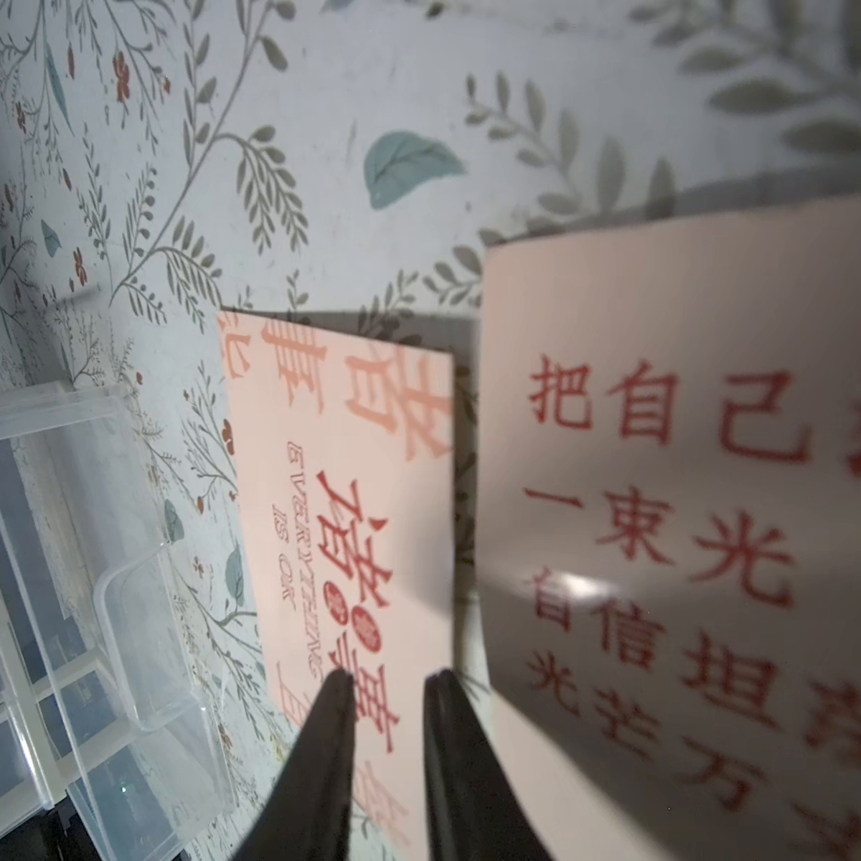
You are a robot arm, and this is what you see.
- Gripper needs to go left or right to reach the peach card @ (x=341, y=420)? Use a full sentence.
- To center on the peach card @ (x=341, y=420), the arm must translate left.
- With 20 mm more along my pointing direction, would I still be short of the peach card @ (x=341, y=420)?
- Yes.
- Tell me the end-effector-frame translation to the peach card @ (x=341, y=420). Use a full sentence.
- In the tool frame, the offset from the fingertips to the peach card @ (x=341, y=420) is 14 mm left, 37 mm up and 42 mm forward.
